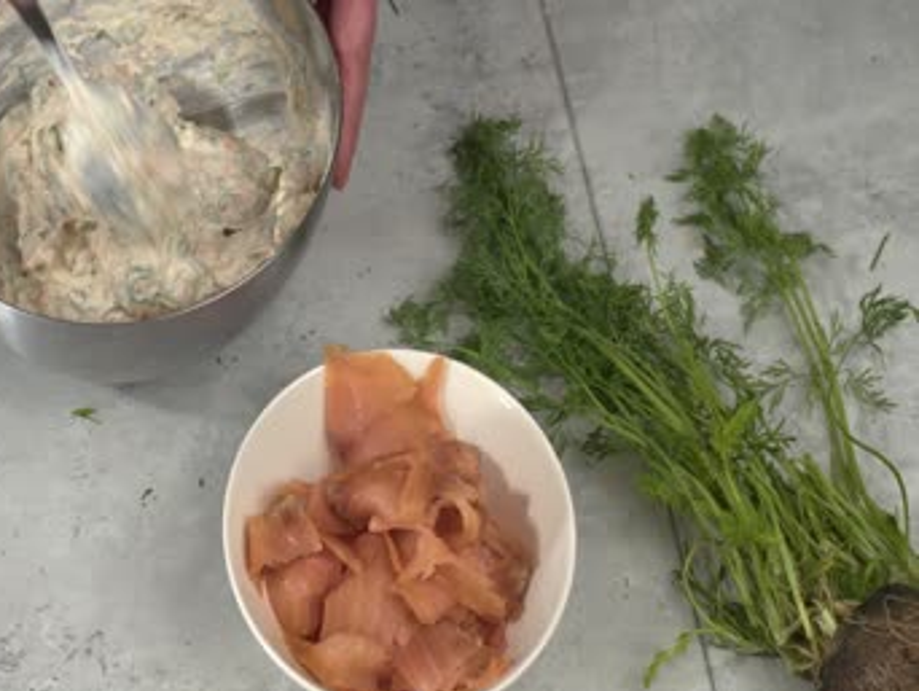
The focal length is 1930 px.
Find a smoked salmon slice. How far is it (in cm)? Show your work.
Position in the image: (280, 533)
Edges: (251, 574), (304, 490)
Apparent span = √((304 - 251)² + (574 - 490)²) = 99 px
Actual span ≈ 4.2 cm
Distance = focal length × actual span / apparent span = 1930 × 4.2 / 99 = 81.9 cm
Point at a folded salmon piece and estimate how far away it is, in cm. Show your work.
Position in the image: (380, 404)
Edges: (326, 401), (439, 410)
Apparent span = √((439 - 326)² + (410 - 401)²) = 113 px
Actual span ≈ 4.9 cm
Distance = focal length × actual span / apparent span = 1930 × 4.9 / 113 = 83.7 cm
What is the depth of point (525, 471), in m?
0.834
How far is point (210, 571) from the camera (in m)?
0.867
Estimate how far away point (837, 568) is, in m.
0.837
